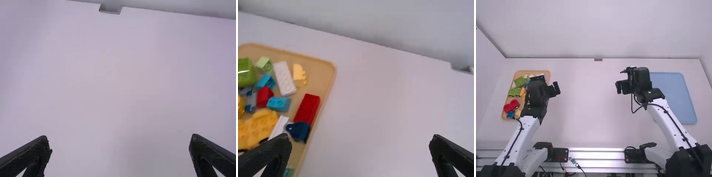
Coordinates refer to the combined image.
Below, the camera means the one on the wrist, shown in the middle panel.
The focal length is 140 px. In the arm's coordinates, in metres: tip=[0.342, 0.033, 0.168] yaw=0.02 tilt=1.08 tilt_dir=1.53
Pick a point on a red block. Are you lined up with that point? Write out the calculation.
Red block: at (307, 107)
Going straight down, the gripper lands at: (347, 174)
Gap right in the picture ≈ -0.086 m
Gap up in the picture ≈ 0.113 m
Picture right, in the arm's axes = (cos(yaw), sin(yaw)) = (cos(0.02), sin(0.02)) = (1.000, 0.020)
Picture up, in the arm's axes = (-sin(yaw), cos(yaw)) = (-0.020, 1.000)
Move = gap right × picture right + gap up × picture up = -0.086 × (1.000, 0.020) + 0.113 × (-0.020, 1.000) = (-0.088, 0.111) m
Target = tip + move = (0.342, 0.033) + (-0.088, 0.111) = (0.254, 0.144) m
Distance to move = √((-0.088)² + 0.111²) = 0.142 m
Lined up (within 0.02 m)? 0.142 ≥ 0.02, so no
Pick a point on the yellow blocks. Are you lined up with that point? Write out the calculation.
Yellow blocks: at (260, 127)
Going straight down, the gripper lands at: (347, 174)
Gap right in the picture ≈ -0.164 m
Gap up in the picture ≈ 0.070 m
Picture right, in the arm's axes = (cos(yaw), sin(yaw)) = (cos(0.02), sin(0.02)) = (1.000, 0.020)
Picture up, in the arm's axes = (-sin(yaw), cos(yaw)) = (-0.020, 1.000)
Move = gap right × picture right + gap up × picture up = -0.164 × (1.000, 0.020) + 0.070 × (-0.020, 1.000) = (-0.165, 0.067) m
Target = tip + move = (0.342, 0.033) + (-0.165, 0.067) = (0.177, 0.100) m
Distance to move = √((-0.165)² + 0.067²) = 0.178 m
Lined up (within 0.02 m)? 0.178 ≥ 0.02, so no
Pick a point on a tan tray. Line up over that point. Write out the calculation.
Tan tray: at (318, 68)
Going straight down, the gripper lands at: (347, 174)
Gap right in the picture ≈ -0.085 m
Gap up in the picture ≈ 0.237 m
Picture right, in the arm's axes = (cos(yaw), sin(yaw)) = (cos(0.02), sin(0.02)) = (1.000, 0.020)
Picture up, in the arm's axes = (-sin(yaw), cos(yaw)) = (-0.020, 1.000)
Move = gap right × picture right + gap up × picture up = -0.085 × (1.000, 0.020) + 0.237 × (-0.020, 1.000) = (-0.090, 0.235) m
Target = tip + move = (0.342, 0.033) + (-0.090, 0.235) = (0.252, 0.268) m
Distance to move = √((-0.090)² + 0.235²) = 0.252 m
Already lined up (within 0.02 m)? 0.252 ≥ 0.02, so no
